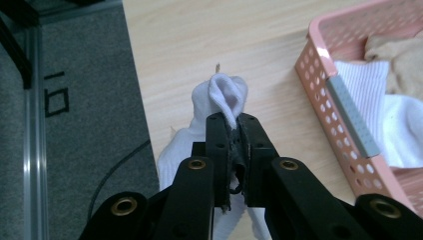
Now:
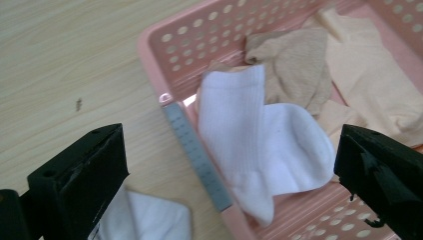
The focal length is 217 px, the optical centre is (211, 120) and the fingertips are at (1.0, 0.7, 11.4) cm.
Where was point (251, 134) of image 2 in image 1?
[371, 114]
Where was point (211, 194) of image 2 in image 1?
[365, 143]
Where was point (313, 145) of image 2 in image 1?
out of view
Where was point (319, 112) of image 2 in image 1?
out of view
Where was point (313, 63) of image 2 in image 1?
out of view
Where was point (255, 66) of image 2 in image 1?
[380, 62]
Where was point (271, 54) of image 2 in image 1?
[391, 54]
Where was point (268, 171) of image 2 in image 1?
[385, 145]
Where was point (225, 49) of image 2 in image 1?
[347, 44]
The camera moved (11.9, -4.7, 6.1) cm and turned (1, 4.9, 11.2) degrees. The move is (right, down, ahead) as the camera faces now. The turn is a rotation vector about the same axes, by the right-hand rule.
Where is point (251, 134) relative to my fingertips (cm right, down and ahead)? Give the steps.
In image 1: (371, 114)
Lens distortion: small
Corrected for the turn = (371, 114) rotated by (-1, -4.9, -11.2) degrees = (340, 91)
Shift in x = 340 − 251 = 89 px
Pixels from centre = 340 − 211 = 129 px
Depth = (focal length × move right − pixels from centre × move ahead) ÷ shift = (217 × 11.9 − 129 × 6.1) ÷ 89 = (2582.3 − 786.9) ÷ 89 = 1795.4 ÷ 89 = 20.2 cm
Right of the camera = (x − centre x) × depth ÷ focal length = (251 − 211) × 20.2 ÷ 217 = 3.7 cm
Down from the camera = (y − centre y) × depth ÷ focal length = (134 − 120) × 20.2 ÷ 217 = 1.3 cm
From the fingertips = (right, down, depth) − fingertips = (3.7, 1.3, 20.2) − (1.0, 0.7, 11.4) = (2.7, 0.6, 8.8) cm
Is that point where the fingertips would close? no
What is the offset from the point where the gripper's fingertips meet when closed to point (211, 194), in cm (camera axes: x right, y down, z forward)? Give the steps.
In image 1: (365, 143)
Lens distortion: small
Corrected for the turn = (365, 143) rotated by (-1, -4.9, -11.2) degrees = (341, 118)
Shift in x = 341 − 211 = 130 px
Pixels from centre = 341 − 211 = 130 px
Depth = (focal length × move right − pixels from centre × move ahead) ÷ shift = (217 × 11.9 − 130 × 6.1) ÷ 130 = (2582.3 − 793) ÷ 130 = 1789.3 ÷ 130 = 13.8 cm
Right of the camera = (x − centre x) × depth ÷ focal length = (211 − 211) × 13.8 ÷ 217 = 0.0 cm
Down from the camera = (y − centre y) × depth ÷ focal length = (194 − 120) × 13.8 ÷ 217 = 4.7 cm
From the fingertips = (right, down, depth) − fingertips = (0.0, 4.7, 13.8) − (1.0, 0.7, 11.4) = (-1.0, 4.0, 2.4) cm
Is that point where the fingertips would close? no
